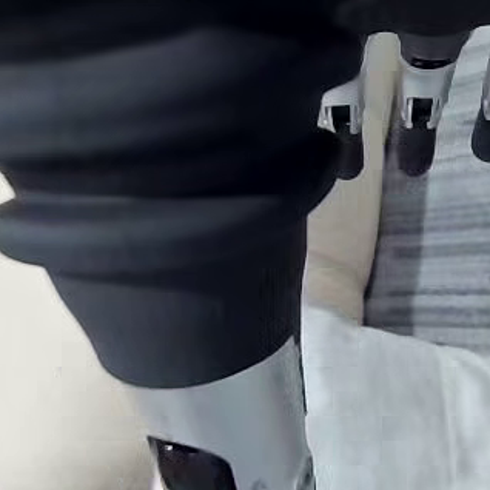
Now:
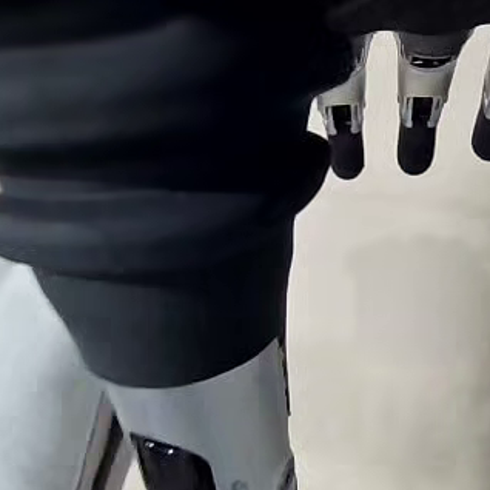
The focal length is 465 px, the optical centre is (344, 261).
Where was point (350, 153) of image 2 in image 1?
on the gripper
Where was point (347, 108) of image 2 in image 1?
on the gripper
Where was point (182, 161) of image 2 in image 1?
on the gripper
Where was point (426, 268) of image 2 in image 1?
hidden
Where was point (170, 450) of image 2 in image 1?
on the gripper
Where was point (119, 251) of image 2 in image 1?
on the gripper
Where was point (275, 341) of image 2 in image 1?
on the gripper
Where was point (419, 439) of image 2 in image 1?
[58, 414]
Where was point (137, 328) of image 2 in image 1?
on the gripper
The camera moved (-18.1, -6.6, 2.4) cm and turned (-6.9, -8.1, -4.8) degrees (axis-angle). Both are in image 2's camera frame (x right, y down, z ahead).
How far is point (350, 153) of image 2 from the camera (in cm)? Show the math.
Match in image 1: it moves with the camera, so can't triangulate
Depth ≈ 16.1 cm
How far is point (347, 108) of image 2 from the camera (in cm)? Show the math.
Match in image 1: it moves with the camera, so can't triangulate
Depth ≈ 14.0 cm
